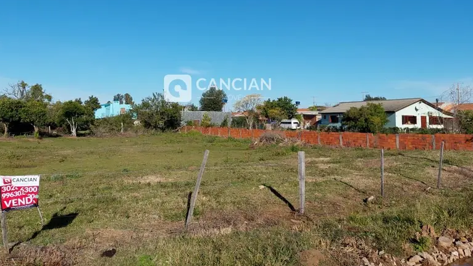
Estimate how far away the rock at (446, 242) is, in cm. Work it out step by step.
Edge pixels: (437, 241), (453, 241)
Actual span ~ 30.4 cm
Apparent span = 453 - 437 = 16 px
Focal length ~ 370 px
Distance = focal length * actual span / apparent span = 370 * 30.4 / 16 = 703.0 cm
